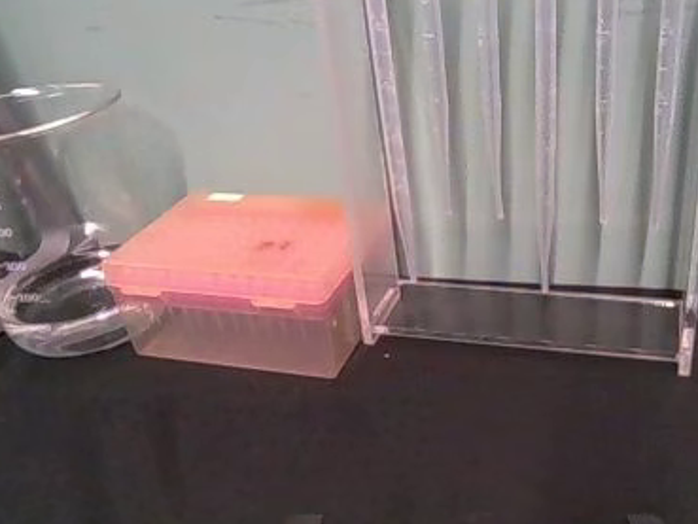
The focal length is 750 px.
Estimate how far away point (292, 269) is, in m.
0.335
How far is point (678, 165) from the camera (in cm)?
34.6
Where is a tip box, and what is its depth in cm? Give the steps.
Location: (239, 282)
Edge pixels: (106, 279), (352, 288)
Size in pixels = sqrt((352 - 106)**2 + (288 - 279)**2) = 246 px
Real size ~ 11.8 cm
Depth = focal length * real size / size in pixels = 750 * 11.8 / 246 = 36.0 cm
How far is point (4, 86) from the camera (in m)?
0.426
